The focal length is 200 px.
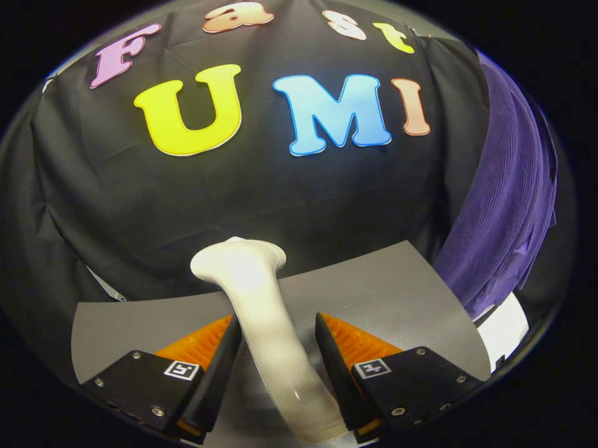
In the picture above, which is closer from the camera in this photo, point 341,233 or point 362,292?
point 362,292

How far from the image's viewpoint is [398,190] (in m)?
0.758

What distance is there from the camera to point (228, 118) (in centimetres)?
47.2

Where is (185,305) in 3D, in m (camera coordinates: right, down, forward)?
(-0.128, 0.108, 0.190)

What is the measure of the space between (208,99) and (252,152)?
230mm

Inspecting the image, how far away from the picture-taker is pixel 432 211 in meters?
0.912

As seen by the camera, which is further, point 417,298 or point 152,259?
point 152,259

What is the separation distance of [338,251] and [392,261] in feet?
2.013

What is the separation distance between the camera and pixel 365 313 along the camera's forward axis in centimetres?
18.1

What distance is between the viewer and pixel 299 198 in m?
0.662

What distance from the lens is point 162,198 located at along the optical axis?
48.9 cm

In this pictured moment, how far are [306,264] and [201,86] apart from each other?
82.1 cm

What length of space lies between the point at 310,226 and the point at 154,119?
0.644 meters

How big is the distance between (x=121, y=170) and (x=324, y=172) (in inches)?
24.42

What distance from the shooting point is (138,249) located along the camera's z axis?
20.21 inches

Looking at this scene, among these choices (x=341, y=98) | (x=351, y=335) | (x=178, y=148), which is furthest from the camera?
(x=341, y=98)

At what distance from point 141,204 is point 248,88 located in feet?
1.619

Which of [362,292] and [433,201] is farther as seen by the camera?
[433,201]

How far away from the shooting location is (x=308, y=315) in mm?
186

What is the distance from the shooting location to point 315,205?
690mm

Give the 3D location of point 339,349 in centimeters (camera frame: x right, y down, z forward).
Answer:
(2.4, 7.7, 8.9)

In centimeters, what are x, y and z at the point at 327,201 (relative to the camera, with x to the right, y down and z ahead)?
(9.8, -8.7, 69.6)

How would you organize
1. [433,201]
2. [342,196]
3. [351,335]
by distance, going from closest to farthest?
[351,335] < [342,196] < [433,201]
